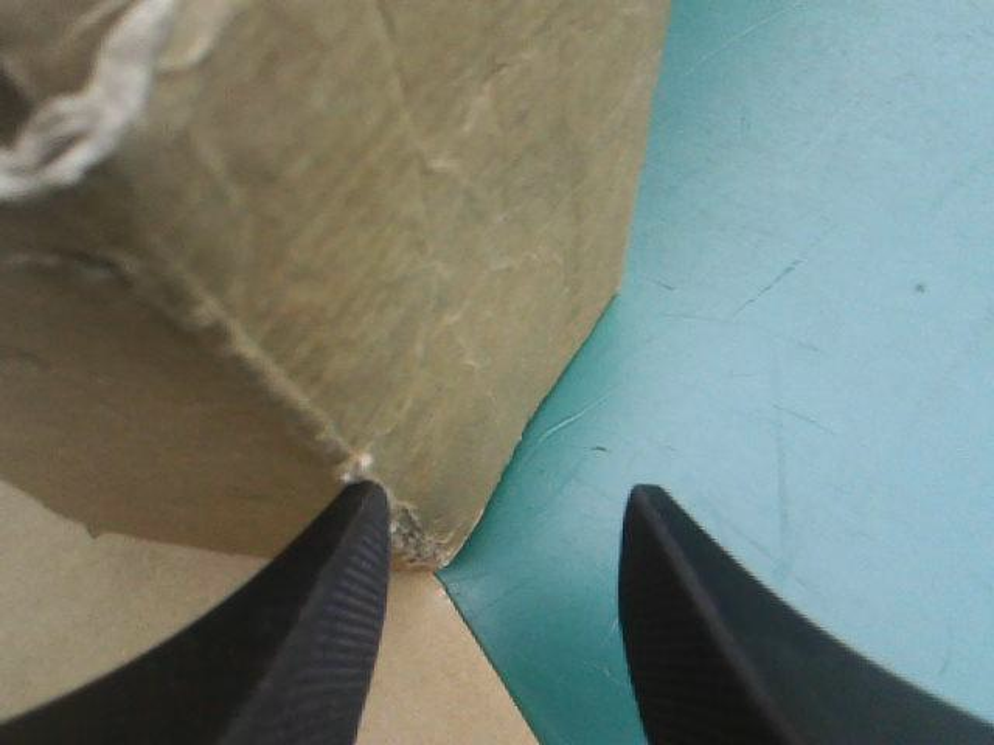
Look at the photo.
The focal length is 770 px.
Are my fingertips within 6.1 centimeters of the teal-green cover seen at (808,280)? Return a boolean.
False
